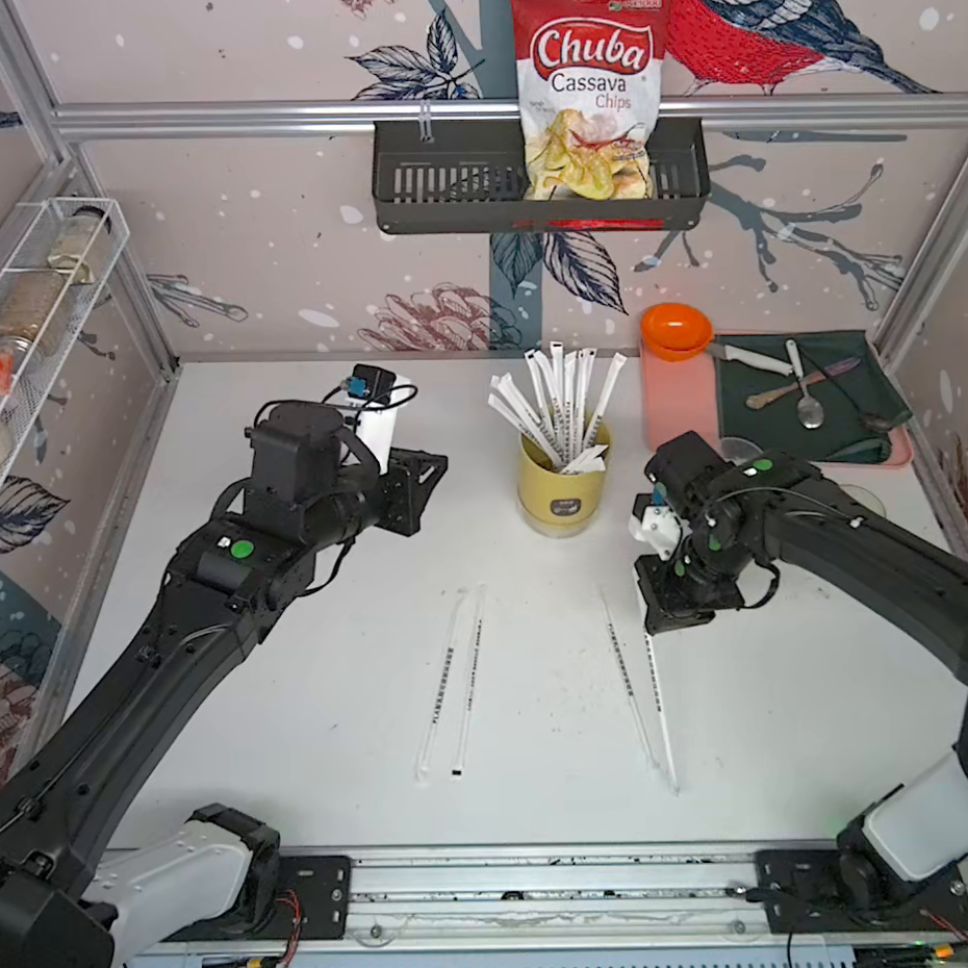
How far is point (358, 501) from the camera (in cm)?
63.9
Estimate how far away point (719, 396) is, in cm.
117.0
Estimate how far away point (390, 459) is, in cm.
66.4
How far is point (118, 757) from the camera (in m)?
0.438
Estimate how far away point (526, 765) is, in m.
0.835
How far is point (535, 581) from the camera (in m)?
0.971
